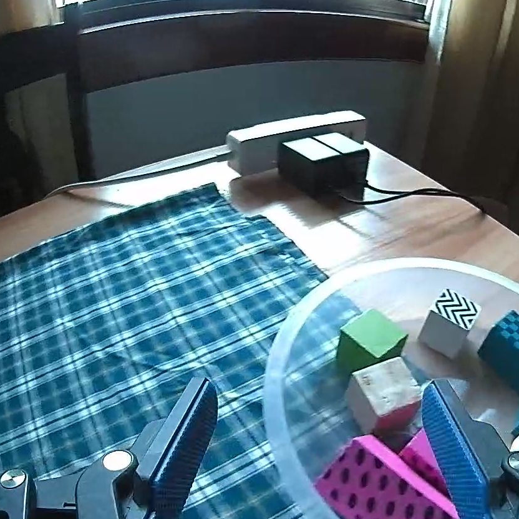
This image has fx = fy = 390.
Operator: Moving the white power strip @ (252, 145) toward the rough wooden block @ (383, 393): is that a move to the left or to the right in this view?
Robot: right
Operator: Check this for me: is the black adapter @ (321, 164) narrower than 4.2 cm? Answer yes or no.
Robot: no
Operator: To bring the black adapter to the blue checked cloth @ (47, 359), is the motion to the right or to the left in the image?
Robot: left
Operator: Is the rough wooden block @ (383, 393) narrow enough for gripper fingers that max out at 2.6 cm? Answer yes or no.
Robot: no
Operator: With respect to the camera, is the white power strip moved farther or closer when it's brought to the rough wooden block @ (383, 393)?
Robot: closer
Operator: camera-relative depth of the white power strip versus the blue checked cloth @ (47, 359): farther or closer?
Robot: farther
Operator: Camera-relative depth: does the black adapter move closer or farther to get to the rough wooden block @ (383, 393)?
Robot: closer
